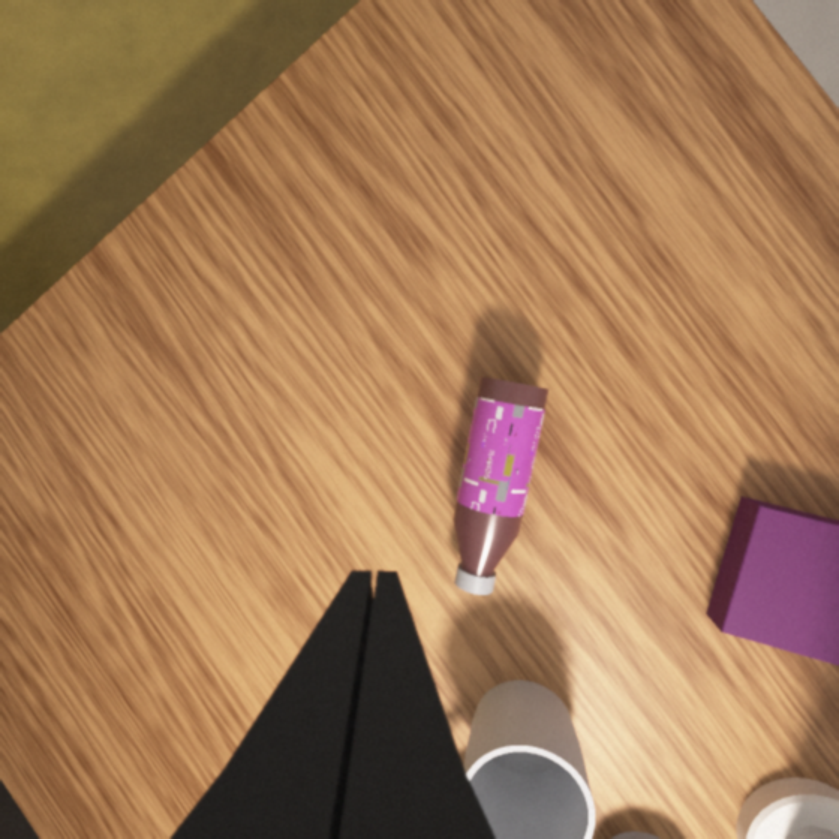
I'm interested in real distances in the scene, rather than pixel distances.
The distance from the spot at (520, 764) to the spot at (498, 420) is 11.2in.
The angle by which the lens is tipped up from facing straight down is 10 degrees.
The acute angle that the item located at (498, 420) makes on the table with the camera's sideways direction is 79 degrees.
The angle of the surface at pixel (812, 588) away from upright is 90 degrees.
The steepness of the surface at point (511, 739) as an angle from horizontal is 89 degrees.
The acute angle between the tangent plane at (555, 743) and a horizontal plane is 90 degrees.
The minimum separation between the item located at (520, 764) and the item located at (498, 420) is 3.2in.
